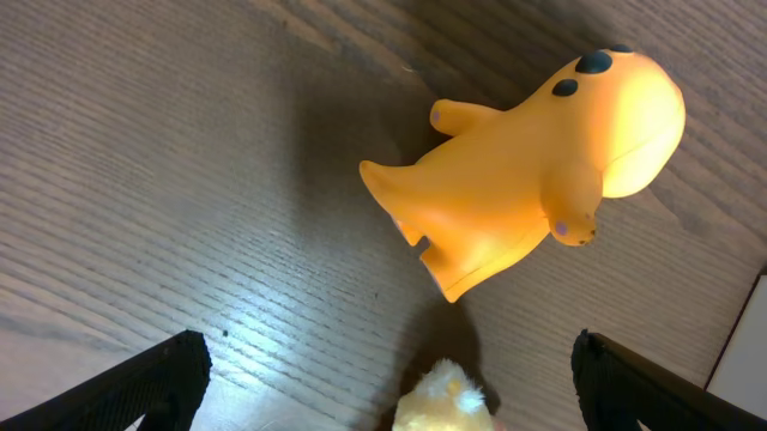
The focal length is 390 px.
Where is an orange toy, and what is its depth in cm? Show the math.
Location: (509, 184)
Endpoints: (396, 223), (681, 98)
Apparent size = √((681 - 396)² + (223 - 98)²) = 311 px
True size ≈ 13.1 cm
Depth = focal length · true size / apparent size = 390 · 13.1 / 311 = 16.4 cm
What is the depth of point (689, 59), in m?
0.222
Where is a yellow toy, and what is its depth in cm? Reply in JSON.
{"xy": [444, 406], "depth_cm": 17.3}
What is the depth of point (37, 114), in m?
0.183
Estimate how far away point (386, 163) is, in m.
0.205
